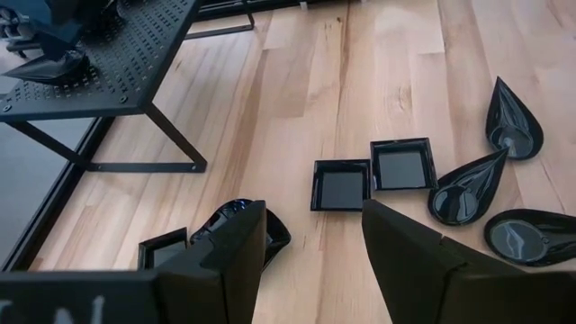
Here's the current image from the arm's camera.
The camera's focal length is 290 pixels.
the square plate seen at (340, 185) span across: 6 cm
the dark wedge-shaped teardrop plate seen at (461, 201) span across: 5 cm
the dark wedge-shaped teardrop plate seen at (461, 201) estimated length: 7 cm
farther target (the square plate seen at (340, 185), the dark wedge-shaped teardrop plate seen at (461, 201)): the square plate
